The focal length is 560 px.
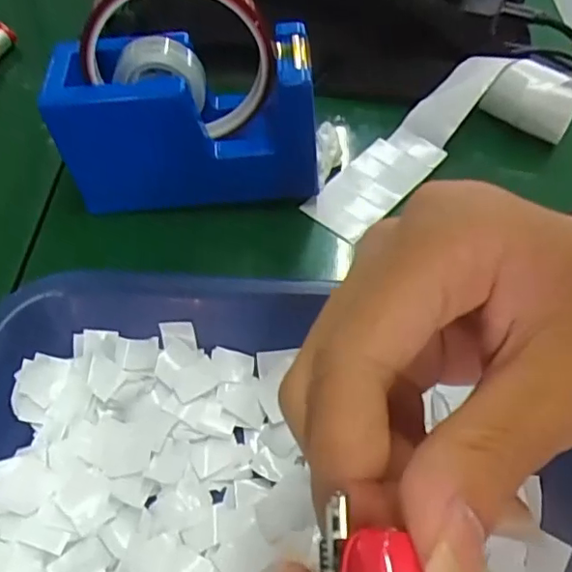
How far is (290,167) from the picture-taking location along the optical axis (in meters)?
0.297

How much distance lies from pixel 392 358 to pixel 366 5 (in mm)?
319

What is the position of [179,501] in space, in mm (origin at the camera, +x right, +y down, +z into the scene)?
(-42, 85, 221)

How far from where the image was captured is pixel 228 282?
0.251 m

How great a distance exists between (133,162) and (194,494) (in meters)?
0.165

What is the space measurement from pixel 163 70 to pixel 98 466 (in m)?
0.183

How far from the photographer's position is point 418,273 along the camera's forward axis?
0.382 feet

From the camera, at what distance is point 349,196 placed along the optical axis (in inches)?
12.67

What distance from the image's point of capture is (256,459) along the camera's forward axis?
234 mm

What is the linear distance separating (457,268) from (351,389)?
3.3 centimetres

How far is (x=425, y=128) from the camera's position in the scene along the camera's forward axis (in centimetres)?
34.3

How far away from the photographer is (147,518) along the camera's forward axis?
0.217 m

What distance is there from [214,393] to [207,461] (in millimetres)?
30

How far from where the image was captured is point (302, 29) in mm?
273

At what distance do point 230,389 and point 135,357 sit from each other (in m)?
0.046

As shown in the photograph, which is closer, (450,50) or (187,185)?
(187,185)

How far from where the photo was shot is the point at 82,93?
262mm

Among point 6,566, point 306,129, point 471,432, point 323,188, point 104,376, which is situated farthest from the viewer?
point 323,188

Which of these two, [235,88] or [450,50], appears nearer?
[450,50]

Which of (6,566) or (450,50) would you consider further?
(450,50)

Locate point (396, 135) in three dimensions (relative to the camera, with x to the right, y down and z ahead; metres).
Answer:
(0.068, -0.092, 0.345)

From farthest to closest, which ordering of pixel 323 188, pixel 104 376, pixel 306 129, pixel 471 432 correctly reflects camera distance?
pixel 323 188 > pixel 306 129 > pixel 104 376 > pixel 471 432

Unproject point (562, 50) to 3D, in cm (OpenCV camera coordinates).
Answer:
(18.8, -16.0, 38.2)
